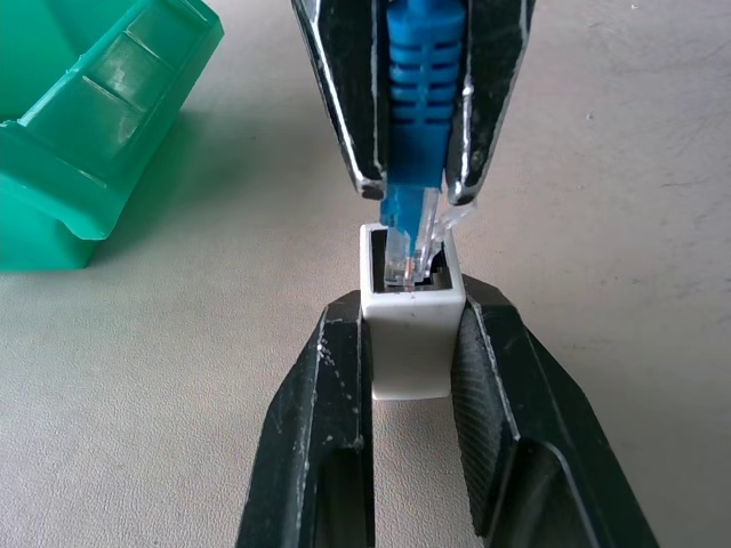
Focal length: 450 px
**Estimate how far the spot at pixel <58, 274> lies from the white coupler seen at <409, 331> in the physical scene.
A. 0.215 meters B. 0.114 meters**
B

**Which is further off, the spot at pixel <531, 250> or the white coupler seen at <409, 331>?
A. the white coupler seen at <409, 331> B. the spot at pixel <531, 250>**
B

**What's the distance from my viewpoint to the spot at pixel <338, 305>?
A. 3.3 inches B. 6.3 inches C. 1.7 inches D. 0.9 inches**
A

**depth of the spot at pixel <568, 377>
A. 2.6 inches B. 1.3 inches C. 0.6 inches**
A

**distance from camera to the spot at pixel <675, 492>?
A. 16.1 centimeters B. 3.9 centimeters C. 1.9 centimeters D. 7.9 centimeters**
D

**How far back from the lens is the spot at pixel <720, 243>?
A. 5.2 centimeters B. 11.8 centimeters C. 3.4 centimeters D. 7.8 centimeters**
B

